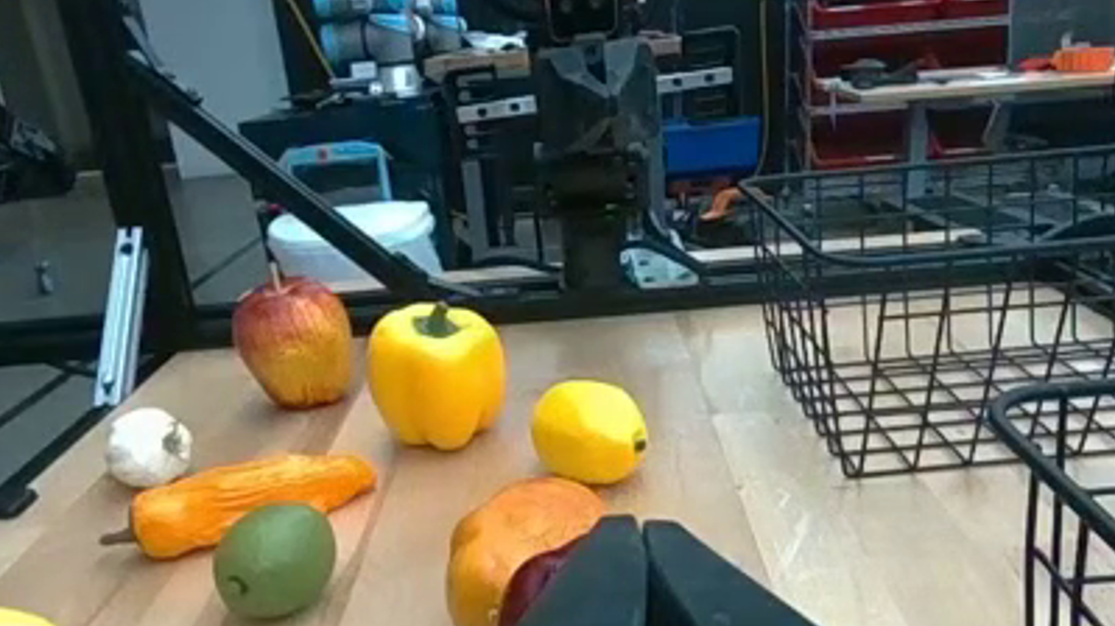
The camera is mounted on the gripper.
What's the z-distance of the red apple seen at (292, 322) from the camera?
58.3 cm
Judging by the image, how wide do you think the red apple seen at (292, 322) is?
7.3 cm
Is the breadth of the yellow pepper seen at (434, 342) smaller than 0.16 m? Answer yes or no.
yes
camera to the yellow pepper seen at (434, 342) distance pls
50.7 cm
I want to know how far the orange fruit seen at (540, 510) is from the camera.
35.8 cm
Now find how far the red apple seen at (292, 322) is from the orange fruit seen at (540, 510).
29.4 cm
